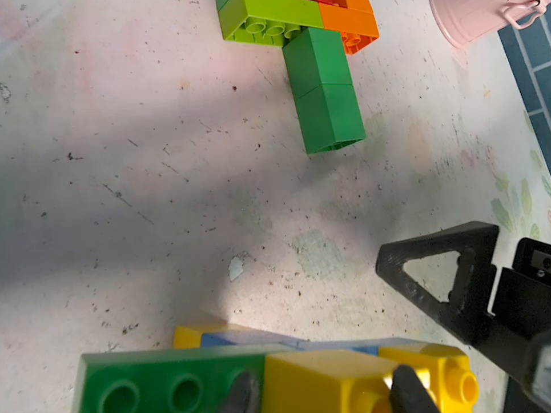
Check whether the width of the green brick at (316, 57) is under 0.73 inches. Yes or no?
no

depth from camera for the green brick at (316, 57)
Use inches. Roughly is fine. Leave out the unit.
10

